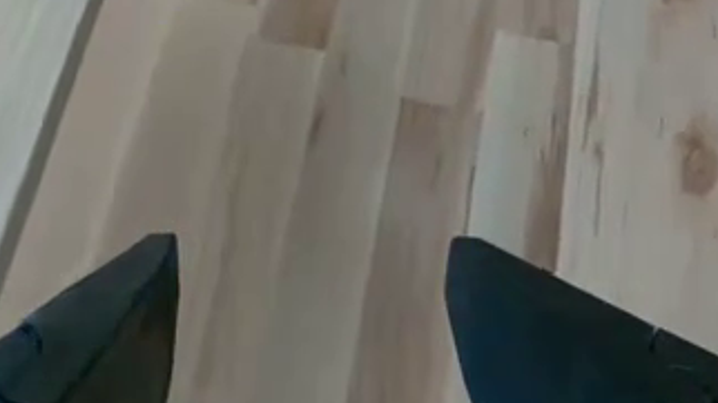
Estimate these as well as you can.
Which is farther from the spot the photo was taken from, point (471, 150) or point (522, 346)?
Point (471, 150)

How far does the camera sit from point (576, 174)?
38.4 centimetres

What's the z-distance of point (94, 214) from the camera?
35.9 centimetres

